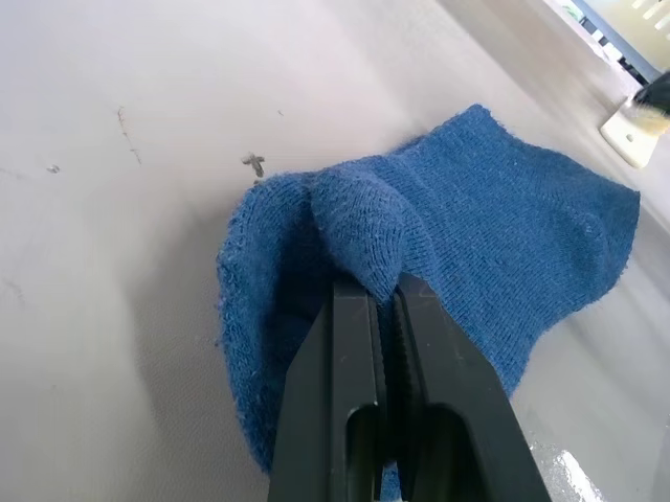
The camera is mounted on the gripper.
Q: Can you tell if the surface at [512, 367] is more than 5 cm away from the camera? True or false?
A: true
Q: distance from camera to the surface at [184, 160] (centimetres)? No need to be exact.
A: Close to 11 cm.
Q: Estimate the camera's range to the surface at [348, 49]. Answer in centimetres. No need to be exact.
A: Maybe 18 cm.
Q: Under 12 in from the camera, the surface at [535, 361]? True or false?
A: true
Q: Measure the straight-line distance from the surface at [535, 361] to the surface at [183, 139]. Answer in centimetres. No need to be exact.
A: Roughly 12 cm in a straight line.
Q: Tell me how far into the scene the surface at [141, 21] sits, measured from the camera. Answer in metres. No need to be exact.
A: Close to 0.13 m.
